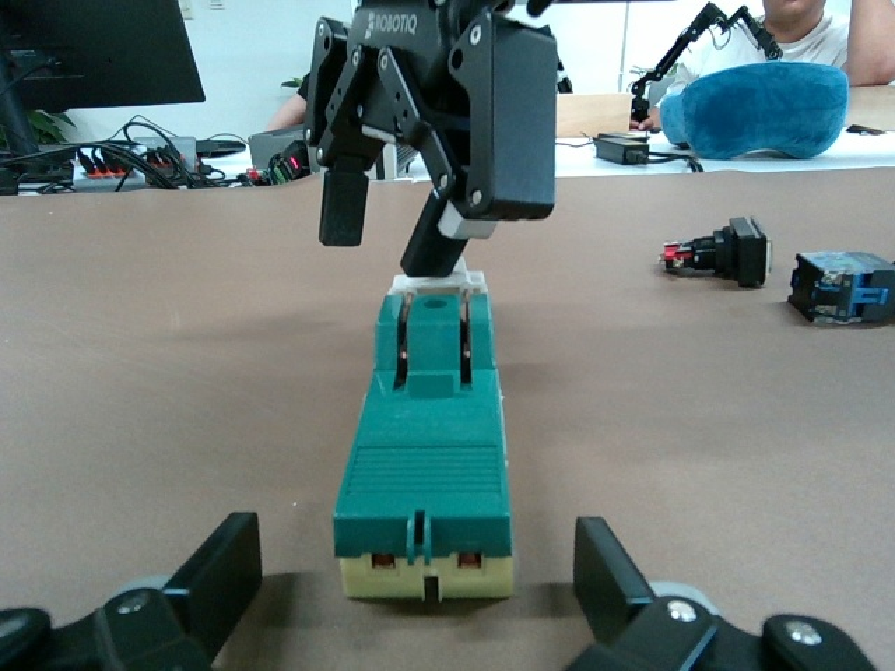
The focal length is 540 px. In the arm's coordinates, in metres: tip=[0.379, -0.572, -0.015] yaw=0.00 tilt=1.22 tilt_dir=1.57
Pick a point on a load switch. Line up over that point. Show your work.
Load switch: at (427, 475)
Spot straight below the gripper: (417, 546)
Offset right in the picture ≈ 0.005 m
Offset up in the picture ≈ -0.013 m (measured in the arm's xy plane; from this camera angle, the point appears above the landing spot)
Picture right, in the arm's axes = (cos(yaw), sin(yaw)) = (cos(0.00), sin(0.00)) = (1.000, 0.000)
Picture up, in the arm's axes = (-sin(yaw), cos(yaw)) = (0.000, 1.000)
Move = offset right × picture right + offset up × picture up = 0.005 × (1.000, 0.000) + (-0.013) × (0.000, 1.000) = (0.005, -0.013) m
Goal = tip + move = (0.379, -0.572) + (0.005, -0.013) = (0.384, -0.585) m
Length of the move = √(0.005² + (-0.013)²) = 0.014 m
Lined up before moving (within 0.02 m)? 0.014 < 0.02, so yes
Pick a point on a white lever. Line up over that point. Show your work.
White lever: at (444, 283)
Spot straight below the gripper: (417, 546)
Offset right in the picture ≈ 0.009 m
Offset up in the picture ≈ 0.089 m
Picture right, in the arm's axes = (cos(yaw), sin(yaw)) = (cos(0.00), sin(0.00)) = (1.000, 0.000)
Picture up, in the arm's axes = (-sin(yaw), cos(yaw)) = (0.000, 1.000)
Move = offset right × picture right + offset up × picture up = 0.009 × (1.000, 0.000) + 0.089 × (0.000, 1.000) = (0.009, 0.089) m
Goal = tip + move = (0.379, -0.572) + (0.009, 0.089) = (0.388, -0.483) m
Length of the move = √(0.009² + 0.089²) = 0.089 m
Lined up before moving (within 0.02 m)? 0.089 ≥ 0.02, so no
